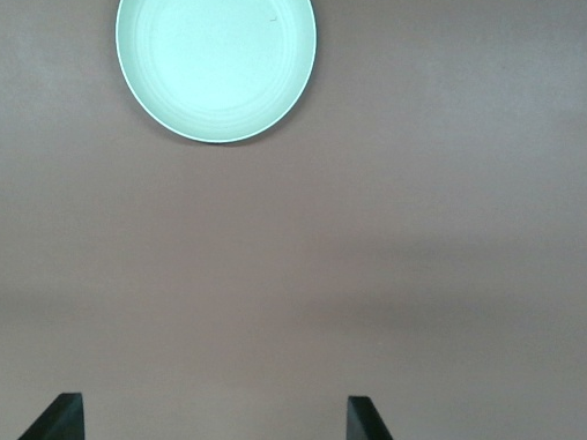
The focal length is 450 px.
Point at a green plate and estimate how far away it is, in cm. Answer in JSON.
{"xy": [216, 51], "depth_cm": 52.3}
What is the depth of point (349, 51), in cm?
52.9
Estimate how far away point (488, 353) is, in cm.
61.8
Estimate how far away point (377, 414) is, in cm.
13.3
